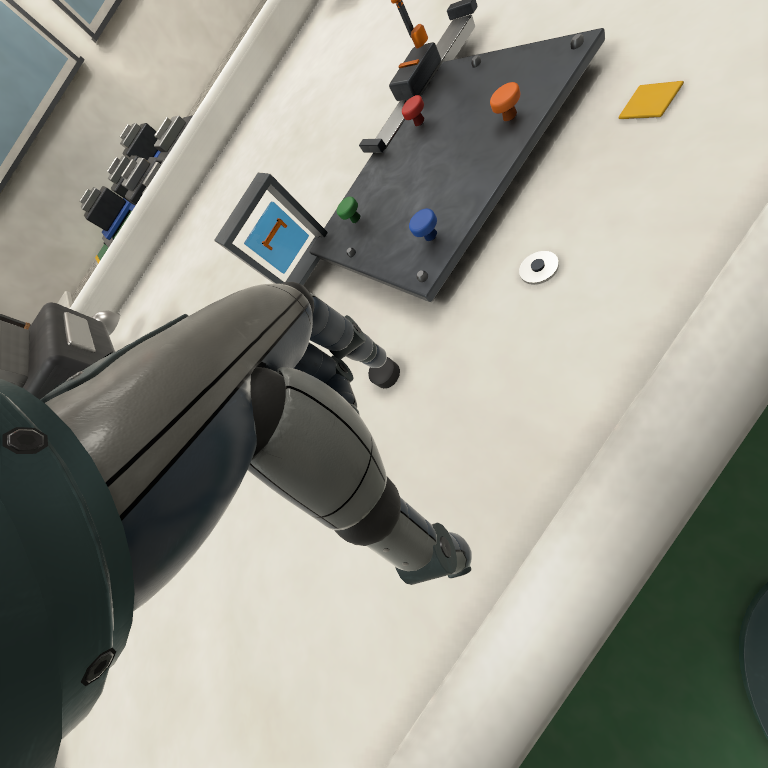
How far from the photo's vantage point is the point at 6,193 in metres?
5.04

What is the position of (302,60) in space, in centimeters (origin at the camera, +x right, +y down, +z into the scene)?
(-28.7, -114.0, 122.4)

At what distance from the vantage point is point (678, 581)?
0.82 meters

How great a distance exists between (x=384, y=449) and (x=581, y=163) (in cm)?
46.4

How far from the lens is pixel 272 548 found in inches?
20.63

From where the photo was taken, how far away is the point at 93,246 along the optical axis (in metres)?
5.89

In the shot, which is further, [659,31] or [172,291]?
[172,291]

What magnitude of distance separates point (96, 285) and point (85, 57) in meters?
6.49

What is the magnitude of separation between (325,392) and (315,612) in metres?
0.47

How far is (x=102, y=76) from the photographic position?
16.856 ft

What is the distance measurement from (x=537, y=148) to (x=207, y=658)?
0.90 metres

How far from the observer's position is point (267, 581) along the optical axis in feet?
1.67

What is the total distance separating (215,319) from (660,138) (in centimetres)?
56.9

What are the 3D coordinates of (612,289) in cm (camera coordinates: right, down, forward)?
(25.3, -10.5, 38.5)

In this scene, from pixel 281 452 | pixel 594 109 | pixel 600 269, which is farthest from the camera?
pixel 594 109

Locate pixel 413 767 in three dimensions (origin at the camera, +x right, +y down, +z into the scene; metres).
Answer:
(0.019, 0.250, 0.227)

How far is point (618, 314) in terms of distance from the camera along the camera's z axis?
1.222ft

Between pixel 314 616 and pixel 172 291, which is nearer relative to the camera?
pixel 314 616

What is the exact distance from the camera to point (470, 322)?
0.47 metres

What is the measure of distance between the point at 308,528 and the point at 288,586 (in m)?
0.08

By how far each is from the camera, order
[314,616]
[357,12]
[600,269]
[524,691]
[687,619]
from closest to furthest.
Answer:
1. [524,691]
2. [600,269]
3. [314,616]
4. [687,619]
5. [357,12]

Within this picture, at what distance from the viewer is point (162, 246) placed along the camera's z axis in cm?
137.1
